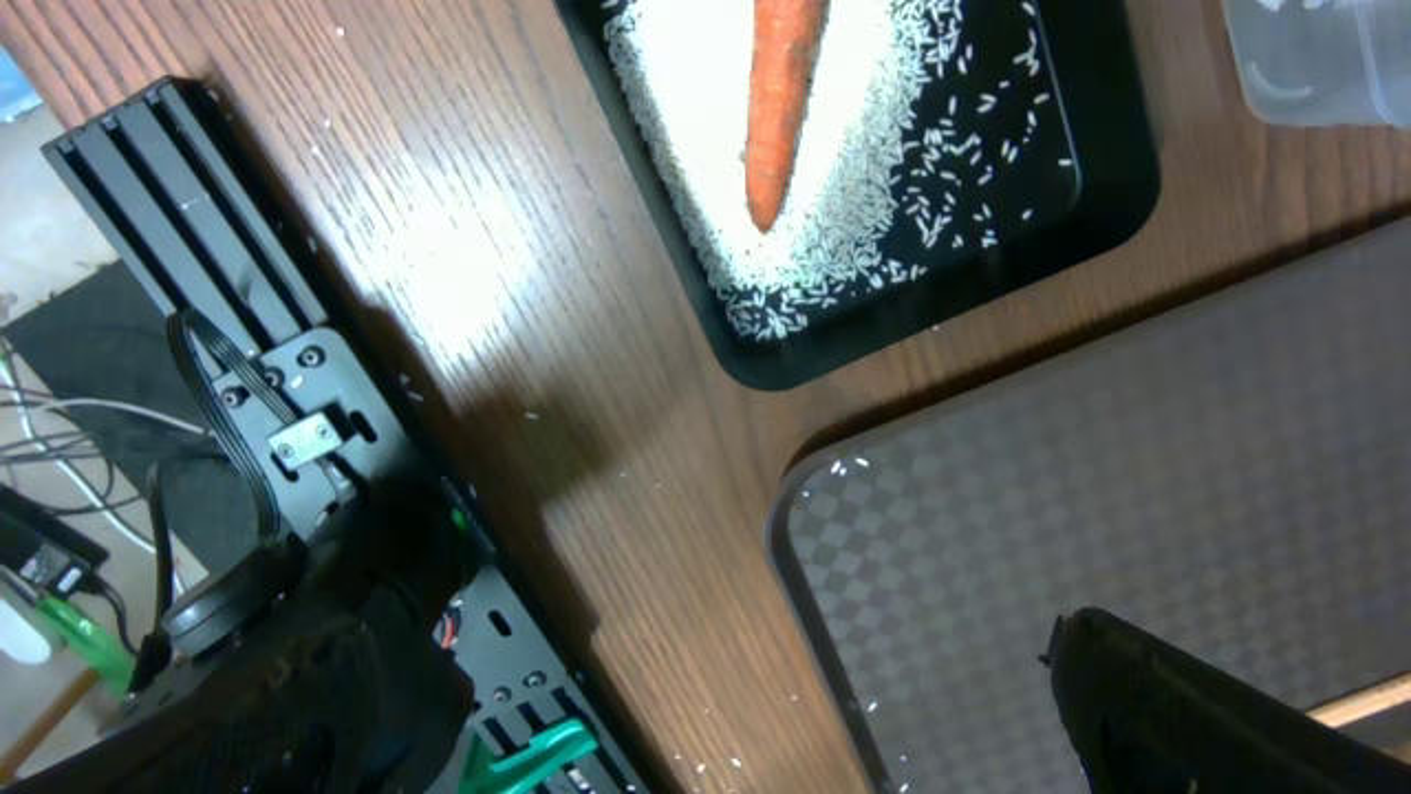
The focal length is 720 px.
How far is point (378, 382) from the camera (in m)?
0.30
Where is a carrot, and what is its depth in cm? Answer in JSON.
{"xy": [777, 100], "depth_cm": 27.5}
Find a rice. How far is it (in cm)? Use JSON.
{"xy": [871, 155], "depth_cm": 30.2}
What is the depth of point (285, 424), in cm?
29.5
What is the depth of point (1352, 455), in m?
0.36
